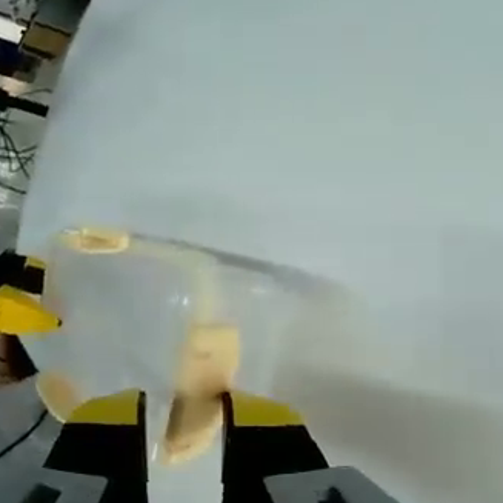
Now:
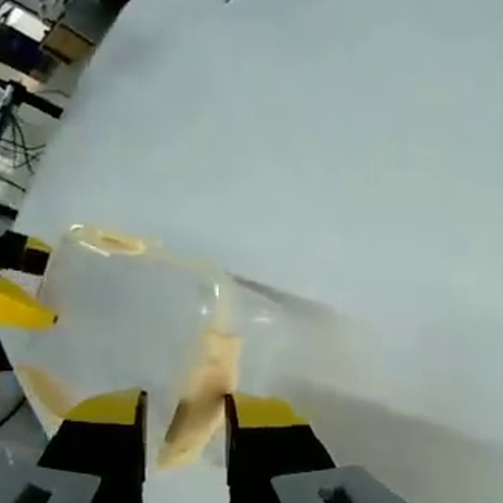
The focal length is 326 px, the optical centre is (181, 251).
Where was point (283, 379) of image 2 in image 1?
[286, 361]
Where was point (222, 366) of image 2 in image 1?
[214, 360]
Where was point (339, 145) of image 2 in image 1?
[317, 110]
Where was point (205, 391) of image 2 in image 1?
[200, 386]
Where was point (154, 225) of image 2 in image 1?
[146, 215]
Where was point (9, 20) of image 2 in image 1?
out of view
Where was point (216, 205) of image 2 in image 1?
[201, 188]
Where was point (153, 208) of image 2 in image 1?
[142, 198]
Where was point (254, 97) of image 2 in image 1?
[226, 70]
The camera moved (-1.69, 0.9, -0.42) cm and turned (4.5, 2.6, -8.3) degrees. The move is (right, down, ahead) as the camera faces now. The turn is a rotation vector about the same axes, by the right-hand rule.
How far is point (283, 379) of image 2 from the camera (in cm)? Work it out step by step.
Match in image 1: (286, 361)
Lens distortion: too large to triangulate
Depth by eye ≈ 16.5 cm
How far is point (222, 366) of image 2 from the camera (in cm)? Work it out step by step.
Match in image 1: (214, 360)
Lens distortion: too large to triangulate
Depth by eye ≈ 12.1 cm
